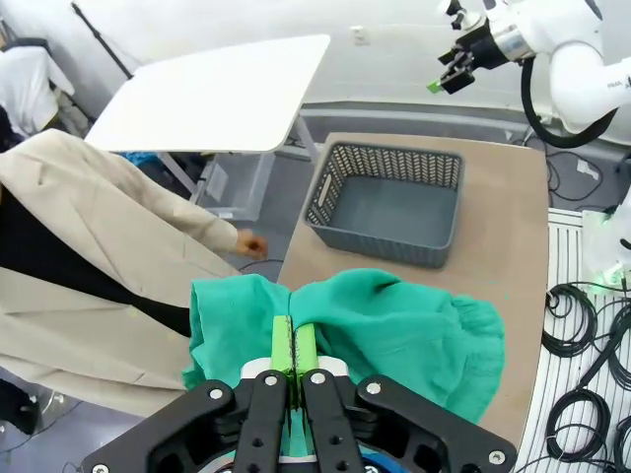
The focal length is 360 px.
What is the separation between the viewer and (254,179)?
200.2cm

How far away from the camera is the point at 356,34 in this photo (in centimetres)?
168.2

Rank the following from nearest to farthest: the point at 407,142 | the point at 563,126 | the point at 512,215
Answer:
the point at 512,215
the point at 407,142
the point at 563,126

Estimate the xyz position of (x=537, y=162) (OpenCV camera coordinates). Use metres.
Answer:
(0.553, -0.189, 0.753)

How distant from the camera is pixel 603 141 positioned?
151.0 cm

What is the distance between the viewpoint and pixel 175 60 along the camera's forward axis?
5.102 ft

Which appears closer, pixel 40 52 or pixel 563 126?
pixel 563 126

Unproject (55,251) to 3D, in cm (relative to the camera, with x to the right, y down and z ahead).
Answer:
(-40.7, 2.1, 45.9)

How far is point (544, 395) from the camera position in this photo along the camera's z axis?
2.159 feet

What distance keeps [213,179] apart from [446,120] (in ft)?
4.898

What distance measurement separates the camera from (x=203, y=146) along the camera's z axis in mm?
1144

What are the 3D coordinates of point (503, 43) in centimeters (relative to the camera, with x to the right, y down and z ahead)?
(28.9, -29.8, 43.7)

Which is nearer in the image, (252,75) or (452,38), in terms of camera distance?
(252,75)

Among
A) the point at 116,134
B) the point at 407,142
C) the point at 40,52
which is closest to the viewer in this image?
the point at 407,142

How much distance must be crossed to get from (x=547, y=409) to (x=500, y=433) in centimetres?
21.3

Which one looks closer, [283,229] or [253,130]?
[253,130]

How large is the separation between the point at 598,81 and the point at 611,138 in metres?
1.750

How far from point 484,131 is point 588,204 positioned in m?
0.738

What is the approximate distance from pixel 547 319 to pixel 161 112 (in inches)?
60.78

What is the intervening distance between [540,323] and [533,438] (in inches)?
11.57

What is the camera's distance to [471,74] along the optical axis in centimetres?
50.7

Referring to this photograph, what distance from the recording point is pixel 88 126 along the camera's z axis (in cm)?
286.2

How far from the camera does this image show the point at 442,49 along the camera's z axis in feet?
5.236
